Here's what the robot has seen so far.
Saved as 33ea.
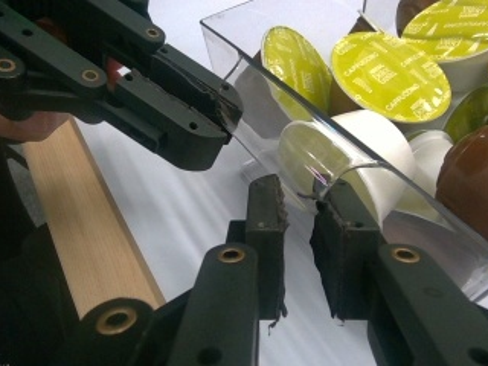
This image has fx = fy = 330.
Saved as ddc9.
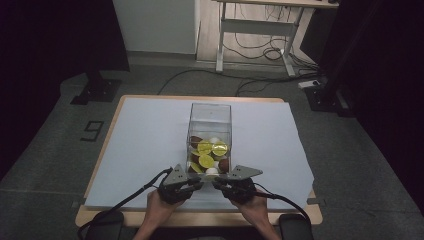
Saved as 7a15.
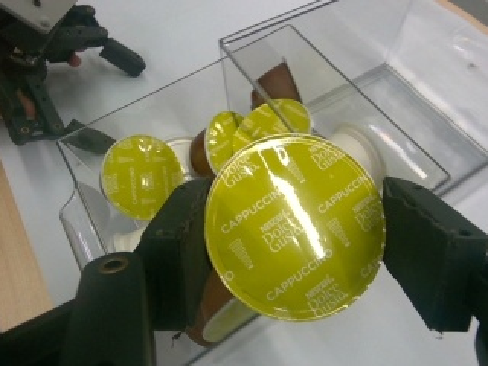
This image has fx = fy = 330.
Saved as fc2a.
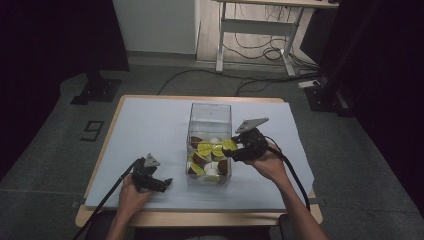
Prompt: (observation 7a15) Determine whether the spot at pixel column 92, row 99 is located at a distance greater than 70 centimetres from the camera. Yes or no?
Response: no

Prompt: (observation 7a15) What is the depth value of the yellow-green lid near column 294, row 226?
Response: about 8.8 centimetres

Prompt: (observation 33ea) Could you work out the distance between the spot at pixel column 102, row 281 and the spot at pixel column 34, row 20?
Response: about 14.1 centimetres

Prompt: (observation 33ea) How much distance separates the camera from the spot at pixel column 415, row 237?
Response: about 7.7 centimetres

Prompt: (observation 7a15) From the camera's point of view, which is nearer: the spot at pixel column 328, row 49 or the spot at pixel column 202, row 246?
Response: the spot at pixel column 202, row 246

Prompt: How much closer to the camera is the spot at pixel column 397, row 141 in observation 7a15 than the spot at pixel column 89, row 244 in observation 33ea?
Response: 3.2 centimetres

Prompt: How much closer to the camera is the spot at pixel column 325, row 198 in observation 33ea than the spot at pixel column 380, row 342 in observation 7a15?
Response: 13.8 centimetres

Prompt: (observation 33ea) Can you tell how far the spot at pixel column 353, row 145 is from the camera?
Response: about 8.3 centimetres

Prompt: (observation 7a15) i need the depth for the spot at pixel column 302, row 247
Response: about 8.7 centimetres

